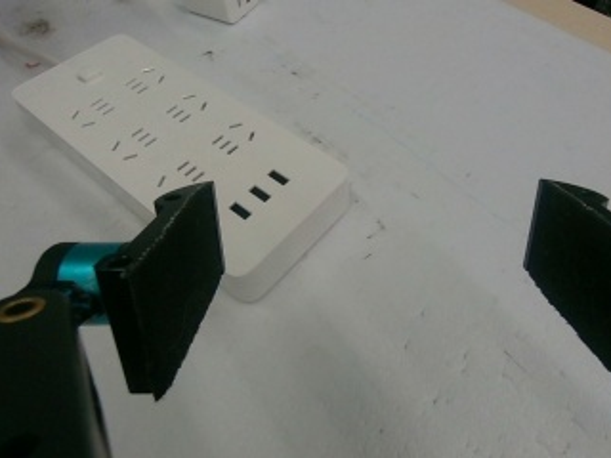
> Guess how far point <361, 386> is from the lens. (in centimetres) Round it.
Point <361, 386> lies at roughly 19 centimetres from the camera.
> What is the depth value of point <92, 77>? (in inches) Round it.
The depth of point <92, 77> is 11 inches.
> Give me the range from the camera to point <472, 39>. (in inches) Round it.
The estimated depth of point <472, 39> from the camera is 13 inches.
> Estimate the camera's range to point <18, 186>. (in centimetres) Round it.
Point <18, 186> is at a depth of 27 centimetres.
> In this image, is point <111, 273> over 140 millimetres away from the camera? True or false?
False
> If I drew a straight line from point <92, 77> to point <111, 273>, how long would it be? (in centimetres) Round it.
Measured in 3D, the distance from point <92, 77> to point <111, 273> is 25 centimetres.
